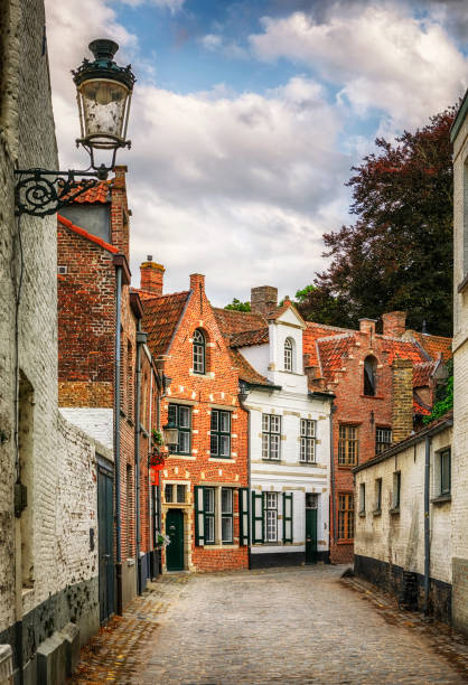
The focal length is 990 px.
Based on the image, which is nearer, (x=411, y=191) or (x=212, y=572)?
(x=212, y=572)

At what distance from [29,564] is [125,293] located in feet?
36.9

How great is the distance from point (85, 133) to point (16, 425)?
261 centimetres

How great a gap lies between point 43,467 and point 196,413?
22419 mm

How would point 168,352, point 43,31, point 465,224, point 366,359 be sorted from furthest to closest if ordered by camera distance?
1. point 366,359
2. point 168,352
3. point 465,224
4. point 43,31

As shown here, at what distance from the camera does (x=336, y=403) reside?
123 ft

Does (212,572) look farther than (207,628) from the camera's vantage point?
Yes

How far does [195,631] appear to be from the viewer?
49.0ft

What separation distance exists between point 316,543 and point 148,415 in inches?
493

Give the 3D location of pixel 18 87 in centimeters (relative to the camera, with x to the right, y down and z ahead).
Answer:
(-177, -209, 808)

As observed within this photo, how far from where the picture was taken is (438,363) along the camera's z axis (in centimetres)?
3697

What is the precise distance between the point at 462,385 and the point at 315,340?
25377mm

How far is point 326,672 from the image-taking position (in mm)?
11023

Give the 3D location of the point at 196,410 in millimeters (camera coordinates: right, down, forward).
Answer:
(-1216, 2195, 31969)

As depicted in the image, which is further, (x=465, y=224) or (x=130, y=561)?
(x=130, y=561)

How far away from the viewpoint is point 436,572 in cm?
1611

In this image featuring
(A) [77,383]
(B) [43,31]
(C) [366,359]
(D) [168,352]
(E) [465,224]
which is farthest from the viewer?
(C) [366,359]

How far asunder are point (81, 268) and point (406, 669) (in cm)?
988

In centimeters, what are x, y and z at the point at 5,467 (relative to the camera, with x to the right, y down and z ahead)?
(-173, 94, 744)

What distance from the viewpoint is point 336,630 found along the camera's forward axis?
1488 cm

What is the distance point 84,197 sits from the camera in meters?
19.8

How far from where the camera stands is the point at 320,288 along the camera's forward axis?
1703 inches

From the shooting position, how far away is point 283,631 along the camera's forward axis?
48.6ft
